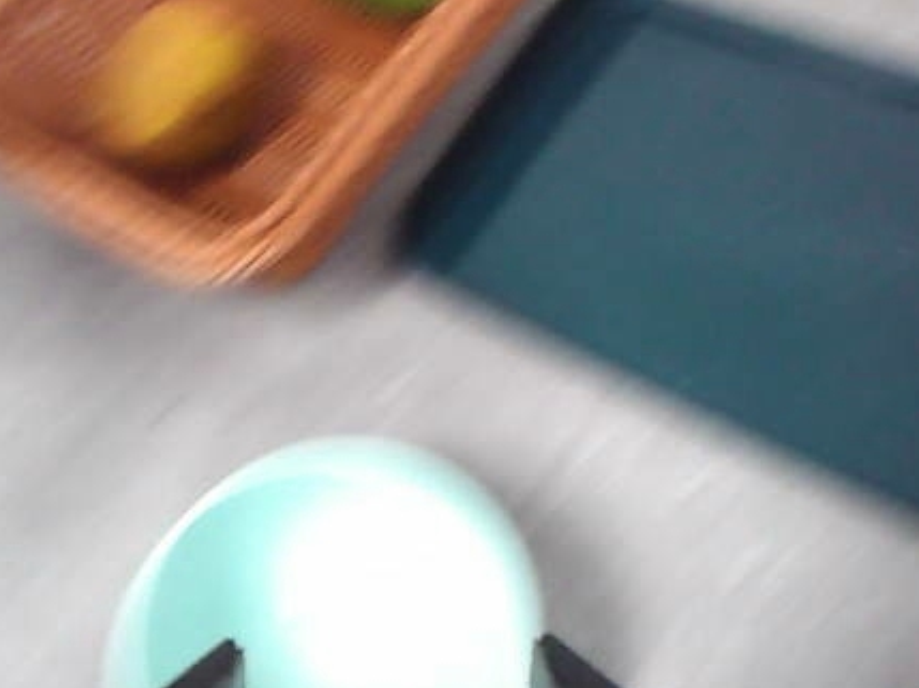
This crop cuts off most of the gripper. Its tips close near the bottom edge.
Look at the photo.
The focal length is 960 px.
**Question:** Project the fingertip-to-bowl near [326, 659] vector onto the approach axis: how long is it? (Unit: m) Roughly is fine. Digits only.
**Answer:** 0.17

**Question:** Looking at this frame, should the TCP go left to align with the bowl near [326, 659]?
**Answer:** yep

